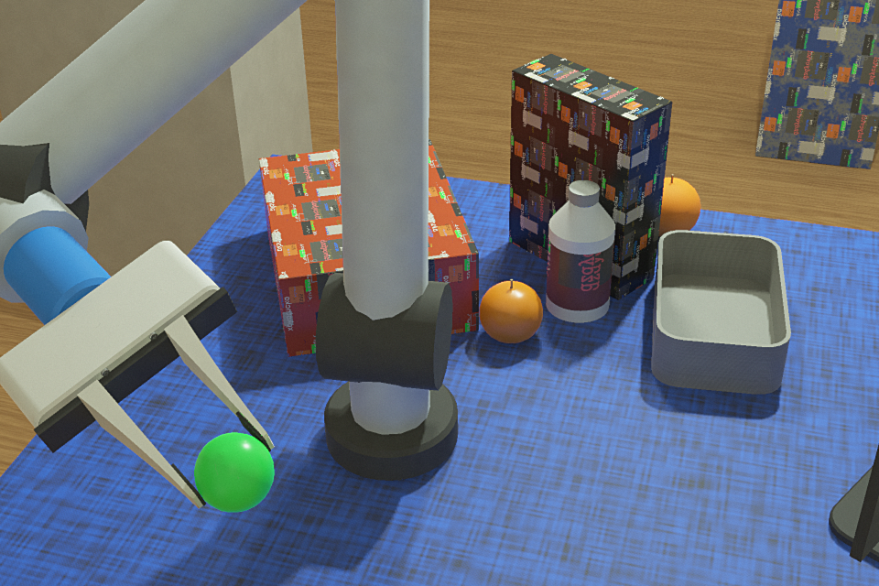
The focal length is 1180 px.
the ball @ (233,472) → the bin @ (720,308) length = 73.5 cm.
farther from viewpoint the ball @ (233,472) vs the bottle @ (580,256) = The bottle.
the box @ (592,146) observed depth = 118.1 cm.
